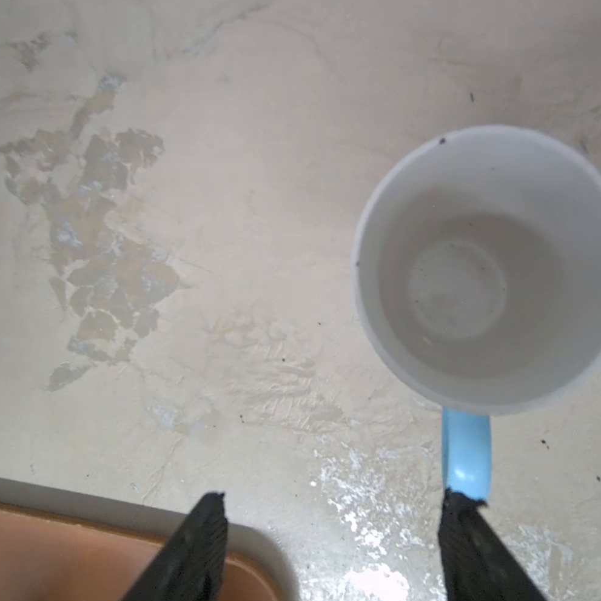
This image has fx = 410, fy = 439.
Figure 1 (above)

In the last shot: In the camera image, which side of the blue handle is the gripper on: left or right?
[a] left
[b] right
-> [a] left
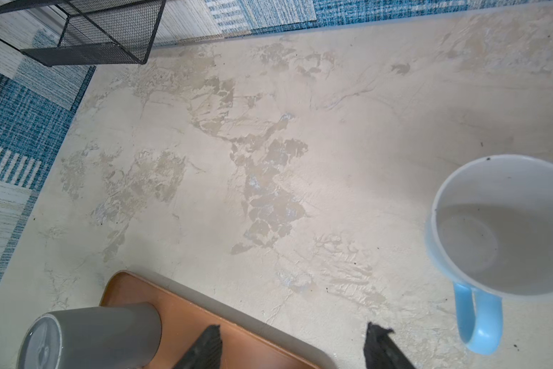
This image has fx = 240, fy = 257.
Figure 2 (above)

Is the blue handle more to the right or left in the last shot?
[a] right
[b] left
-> [a] right
